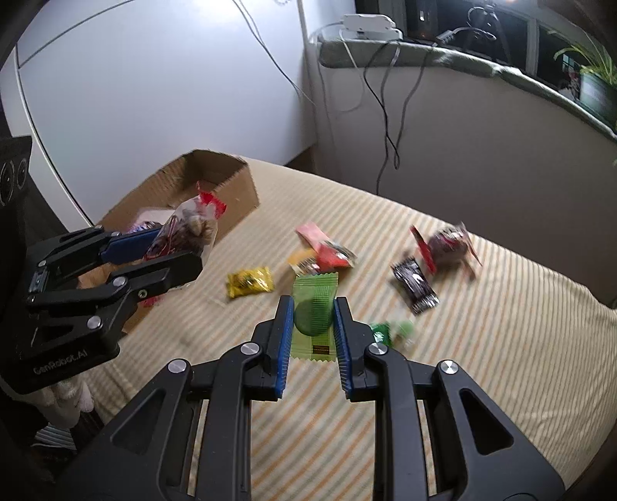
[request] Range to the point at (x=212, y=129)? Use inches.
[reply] ~16.1 inches
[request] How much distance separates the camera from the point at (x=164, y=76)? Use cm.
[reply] ~27.2 centimetres
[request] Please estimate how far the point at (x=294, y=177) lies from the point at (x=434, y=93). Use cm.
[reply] ~36.5 centimetres
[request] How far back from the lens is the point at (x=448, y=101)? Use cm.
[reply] ~37.2 centimetres
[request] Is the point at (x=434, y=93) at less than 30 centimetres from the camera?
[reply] No
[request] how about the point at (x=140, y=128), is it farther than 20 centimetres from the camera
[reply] Yes
